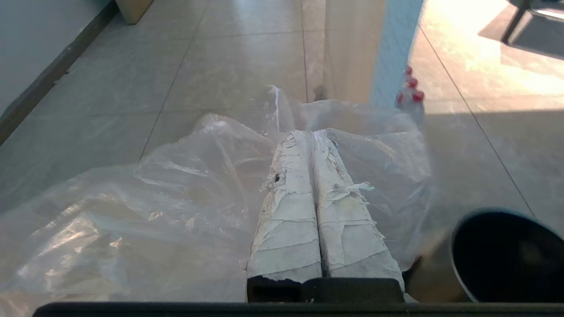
**Question:** Give me the range from the camera to the surface at (x=467, y=91). (Unit: centimetres) Just the number.
**Answer:** 114.8

**Question:** If you measured from the camera, would the surface at (x=525, y=81) or the surface at (x=275, y=38) be closer?
**Answer:** surface at (x=525, y=81)

**Question:** How do the surface at (x=435, y=283) and the surface at (x=470, y=166) compare, which is closer to the camera?
**Answer:** surface at (x=435, y=283)

**Question:** How much distance separates the camera from the surface at (x=104, y=86)? (Unit: centimetres) Just the number.
**Answer:** 133.1

**Question:** The surface at (x=435, y=283) is how far from the surface at (x=467, y=91)? (Unit: centimetres) Just the number.
**Answer:** 96.4

